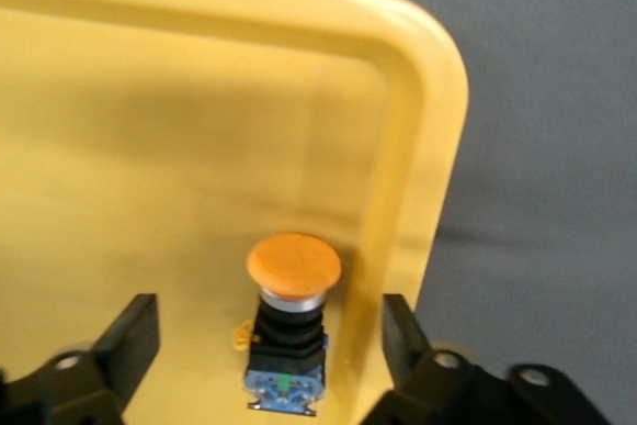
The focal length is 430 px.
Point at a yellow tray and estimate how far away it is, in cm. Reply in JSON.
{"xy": [144, 118], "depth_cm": 18.7}
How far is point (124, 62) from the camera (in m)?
0.180
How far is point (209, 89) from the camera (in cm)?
18.0
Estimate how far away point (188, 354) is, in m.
0.224
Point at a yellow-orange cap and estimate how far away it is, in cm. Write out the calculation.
Location: (292, 265)
Edges: (255, 246), (332, 285)
Apparent size = √((332 − 255)² + (285 − 246)²) = 86 px
Real size ≈ 3.6 cm
Depth = focal length × real size ÷ apparent size = 430 × 3.6 ÷ 86 = 18.0 cm
